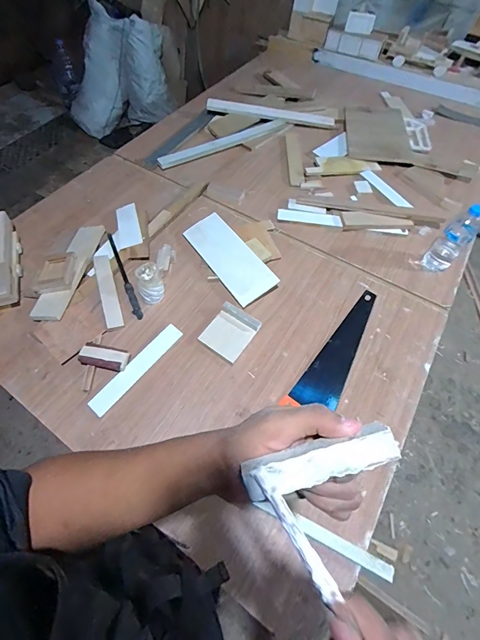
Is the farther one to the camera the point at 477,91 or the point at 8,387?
the point at 477,91

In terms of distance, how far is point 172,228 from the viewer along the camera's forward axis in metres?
1.039

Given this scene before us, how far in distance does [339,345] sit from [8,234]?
0.959 meters

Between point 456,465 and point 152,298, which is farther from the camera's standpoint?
point 456,465

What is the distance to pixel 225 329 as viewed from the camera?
0.850m

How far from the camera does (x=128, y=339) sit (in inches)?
33.65

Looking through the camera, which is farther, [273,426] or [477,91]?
[477,91]

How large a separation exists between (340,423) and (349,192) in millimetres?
1087

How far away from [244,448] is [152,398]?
0.570 m

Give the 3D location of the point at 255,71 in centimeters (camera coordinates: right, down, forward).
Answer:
(6.8, -115.3, 151.0)

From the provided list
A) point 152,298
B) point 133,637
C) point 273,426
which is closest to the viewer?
point 273,426

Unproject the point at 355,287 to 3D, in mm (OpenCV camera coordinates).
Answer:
(311, -97, 988)

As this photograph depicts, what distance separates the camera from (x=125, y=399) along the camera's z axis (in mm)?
782

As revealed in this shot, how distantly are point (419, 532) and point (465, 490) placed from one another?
252 millimetres

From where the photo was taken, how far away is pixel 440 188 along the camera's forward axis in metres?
1.199

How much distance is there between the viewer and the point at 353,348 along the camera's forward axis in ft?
2.928

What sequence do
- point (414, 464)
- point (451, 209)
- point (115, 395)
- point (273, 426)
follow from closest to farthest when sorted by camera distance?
point (273, 426), point (115, 395), point (451, 209), point (414, 464)

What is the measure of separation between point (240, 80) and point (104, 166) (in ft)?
2.452

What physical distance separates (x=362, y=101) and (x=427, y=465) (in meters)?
1.533

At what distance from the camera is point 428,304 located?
3.188 ft

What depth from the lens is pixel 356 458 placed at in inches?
9.62

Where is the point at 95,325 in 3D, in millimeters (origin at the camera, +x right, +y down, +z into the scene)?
(-363, 8, 854)

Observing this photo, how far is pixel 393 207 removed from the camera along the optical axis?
3.746ft
